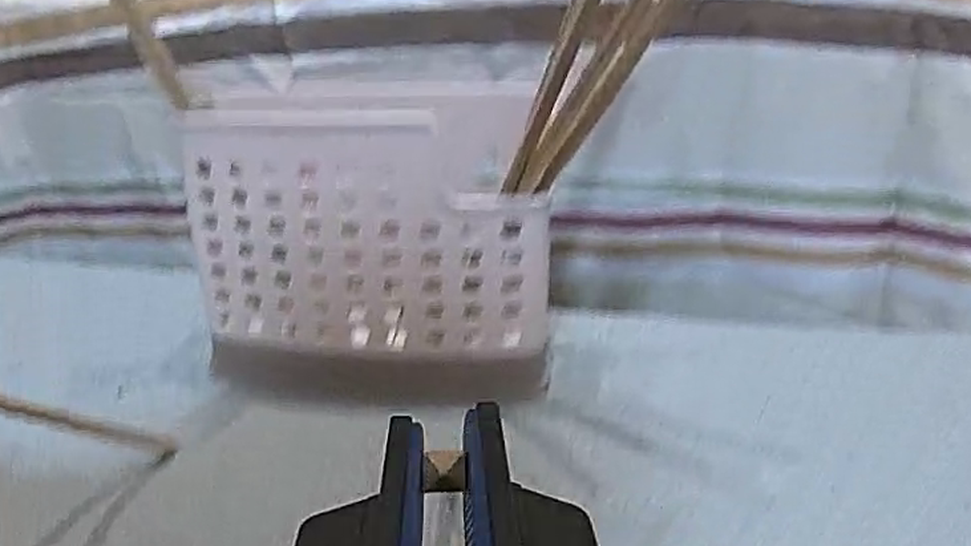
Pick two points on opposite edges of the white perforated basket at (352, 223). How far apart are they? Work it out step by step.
Real size ≈ 18.1 cm
Opposite edges: (190, 223), (549, 223)
Apparent size = 549 − 190 = 359 px
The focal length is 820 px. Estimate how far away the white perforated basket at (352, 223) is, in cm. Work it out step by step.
Depth = focal length × real size / apparent size = 820 × 18.1 / 359 = 41.3 cm
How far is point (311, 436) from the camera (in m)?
0.38
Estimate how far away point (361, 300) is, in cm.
40.0
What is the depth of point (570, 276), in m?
0.58
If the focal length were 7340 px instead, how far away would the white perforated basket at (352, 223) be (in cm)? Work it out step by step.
Depth = focal length × real size / apparent size = 7340 × 18.1 / 359 = 370.1 cm
